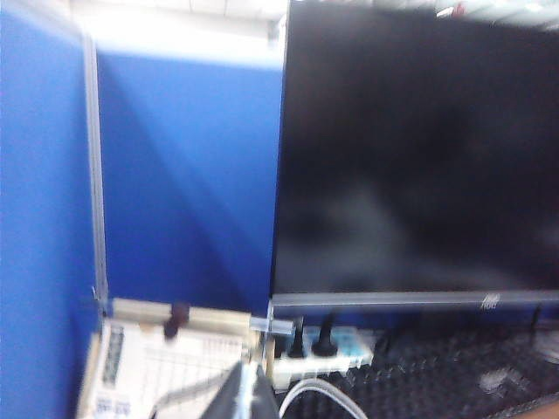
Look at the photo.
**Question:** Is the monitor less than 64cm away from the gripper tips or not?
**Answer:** yes

